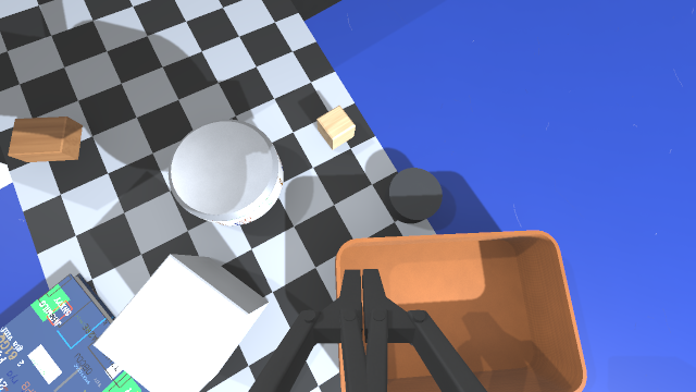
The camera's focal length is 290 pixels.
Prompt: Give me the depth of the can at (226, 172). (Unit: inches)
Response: 8.8 in.

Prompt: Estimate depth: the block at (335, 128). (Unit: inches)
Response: 9.9 in.

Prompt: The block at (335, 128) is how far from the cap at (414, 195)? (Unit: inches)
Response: 3.5 in.

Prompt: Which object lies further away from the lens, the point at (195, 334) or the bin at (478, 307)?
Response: The bin at (478, 307).

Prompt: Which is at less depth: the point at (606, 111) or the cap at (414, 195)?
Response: The cap at (414, 195).

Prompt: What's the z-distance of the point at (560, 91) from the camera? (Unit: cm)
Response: 30.5 cm.

